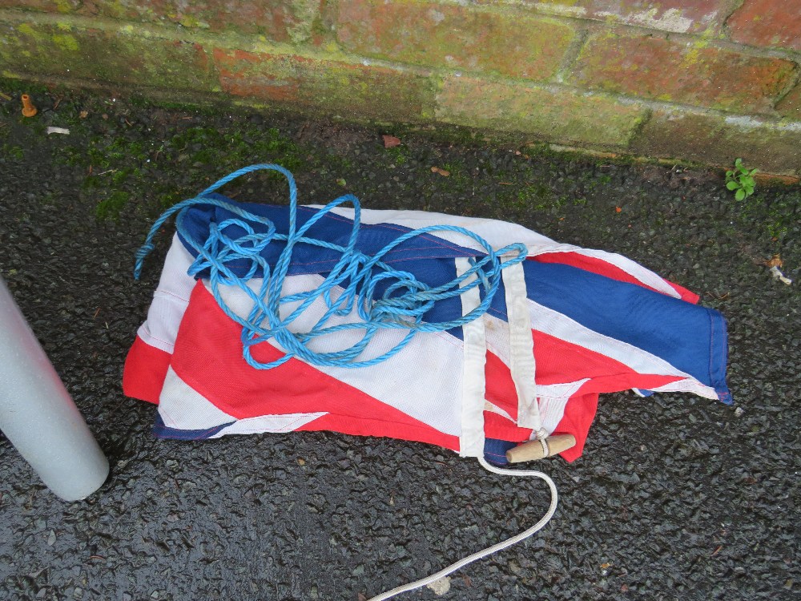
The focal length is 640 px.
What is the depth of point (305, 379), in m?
0.514
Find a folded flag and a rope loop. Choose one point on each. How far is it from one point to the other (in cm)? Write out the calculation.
Folded flag: at (406, 328), depth ≈ 52.2 cm
Rope loop: at (336, 282), depth ≈ 52.1 cm
Difference in the image plane ≈ 6.9 cm
Depth difference = 52.2 − 52.1 = 0.1 cm
Total distance = √(difference in the image plane² + depth difference²) = √(6.9² + 0.1²) = 6.9 cm
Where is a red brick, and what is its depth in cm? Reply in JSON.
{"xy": [326, 85], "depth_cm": 64.1}
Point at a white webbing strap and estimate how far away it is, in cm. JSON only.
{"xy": [472, 372], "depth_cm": 51.7}
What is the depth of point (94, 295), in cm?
57.0
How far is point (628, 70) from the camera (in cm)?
60.0
